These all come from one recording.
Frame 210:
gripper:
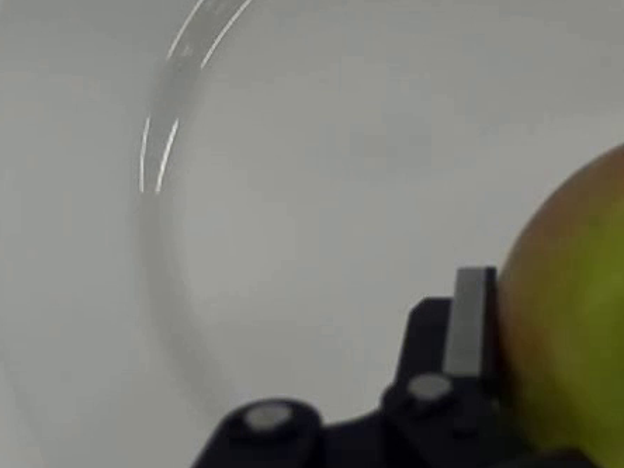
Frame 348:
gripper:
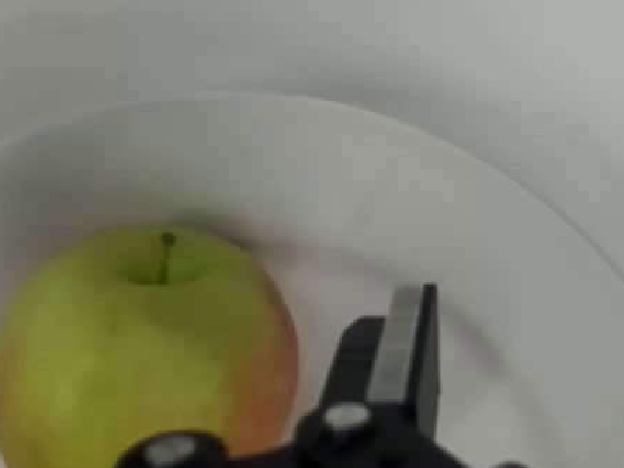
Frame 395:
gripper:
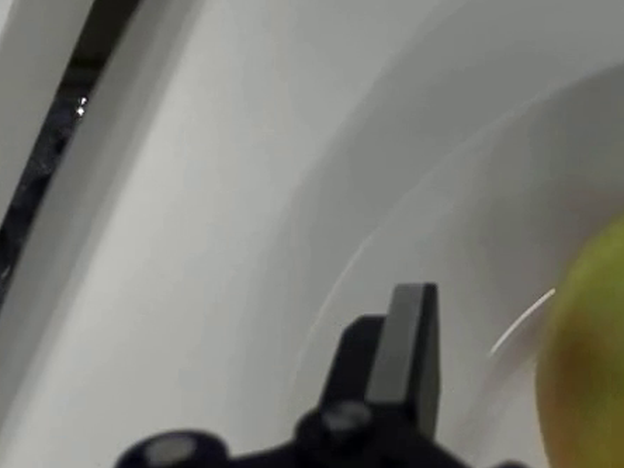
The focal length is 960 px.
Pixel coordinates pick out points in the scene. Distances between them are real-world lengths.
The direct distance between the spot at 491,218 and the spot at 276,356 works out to 3.3 inches.
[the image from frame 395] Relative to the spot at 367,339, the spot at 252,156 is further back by 4.9 inches.
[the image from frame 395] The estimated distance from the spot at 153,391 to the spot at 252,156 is 3.0 inches.
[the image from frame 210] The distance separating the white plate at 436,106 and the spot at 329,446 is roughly 5.3 inches.
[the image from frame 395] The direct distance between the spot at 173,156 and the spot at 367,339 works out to 5.8 inches.
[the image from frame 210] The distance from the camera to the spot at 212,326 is 10.5 inches.
